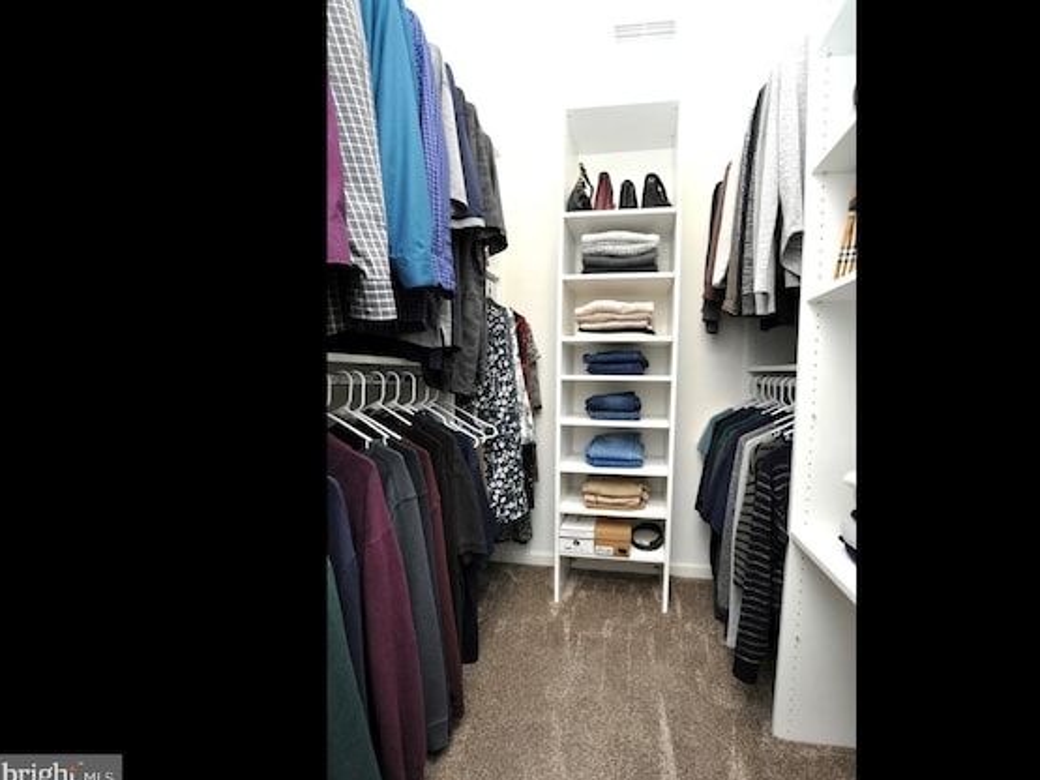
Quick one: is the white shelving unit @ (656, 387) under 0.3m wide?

no

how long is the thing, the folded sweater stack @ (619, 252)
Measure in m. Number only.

0.35

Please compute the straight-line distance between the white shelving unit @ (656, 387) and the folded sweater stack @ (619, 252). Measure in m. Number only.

0.69

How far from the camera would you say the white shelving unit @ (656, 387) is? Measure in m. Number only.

2.64

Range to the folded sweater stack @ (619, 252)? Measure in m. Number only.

2.34

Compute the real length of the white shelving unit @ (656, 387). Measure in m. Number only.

2.20

